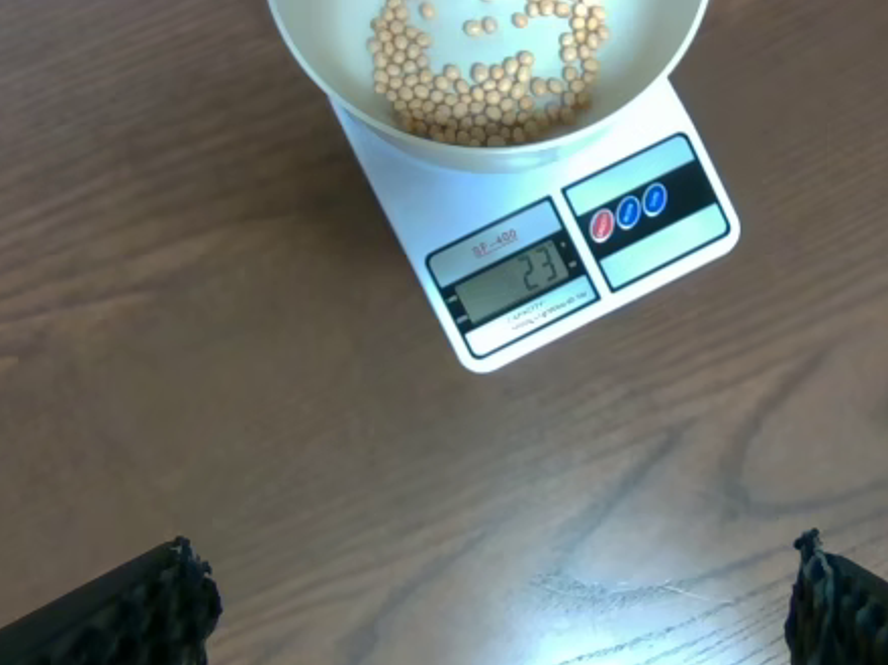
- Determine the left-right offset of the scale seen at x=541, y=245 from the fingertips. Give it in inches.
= right 0.6
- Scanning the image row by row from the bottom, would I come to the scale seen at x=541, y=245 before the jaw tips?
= no
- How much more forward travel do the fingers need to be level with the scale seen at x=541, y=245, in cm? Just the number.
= 23.4
